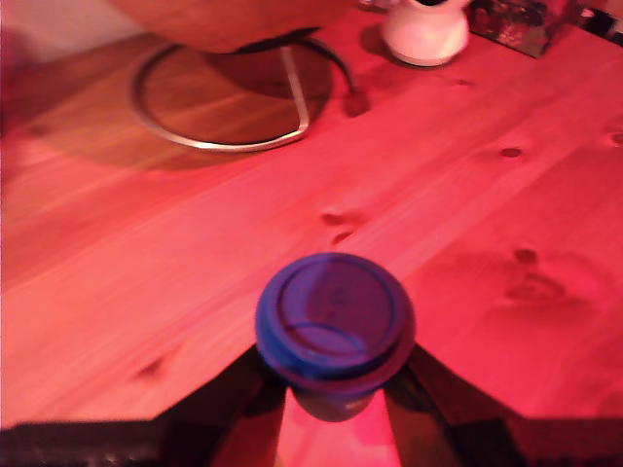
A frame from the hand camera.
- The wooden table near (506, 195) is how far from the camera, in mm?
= 320
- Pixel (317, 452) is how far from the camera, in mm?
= 208
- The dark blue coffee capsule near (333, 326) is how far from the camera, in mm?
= 90
